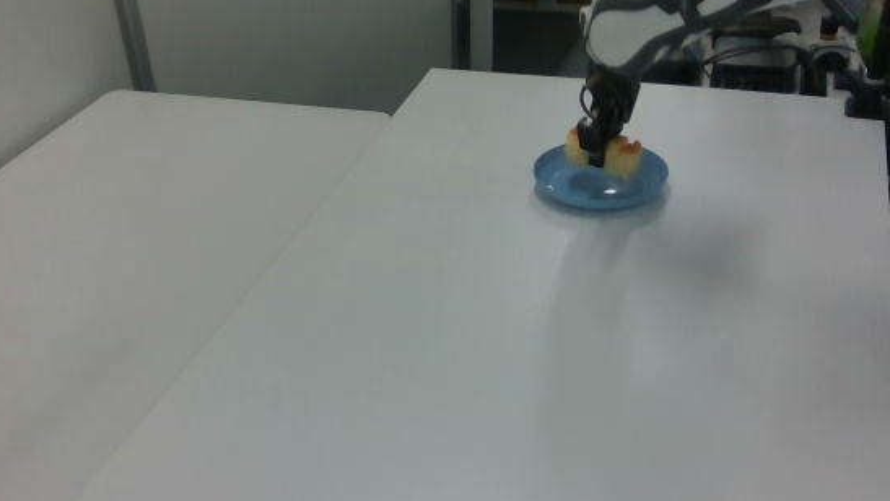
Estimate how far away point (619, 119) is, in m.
1.441
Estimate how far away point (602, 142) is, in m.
1.427
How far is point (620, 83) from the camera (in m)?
1.347
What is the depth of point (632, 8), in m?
1.141
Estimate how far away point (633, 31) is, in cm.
114.7
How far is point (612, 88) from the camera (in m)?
1.354
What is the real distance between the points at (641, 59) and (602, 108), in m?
0.213
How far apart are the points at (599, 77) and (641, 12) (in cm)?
22.1
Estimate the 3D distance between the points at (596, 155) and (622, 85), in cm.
12.7
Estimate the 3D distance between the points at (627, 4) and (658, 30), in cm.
5.1
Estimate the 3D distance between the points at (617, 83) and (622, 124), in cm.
11.4
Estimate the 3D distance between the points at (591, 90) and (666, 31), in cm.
25.8
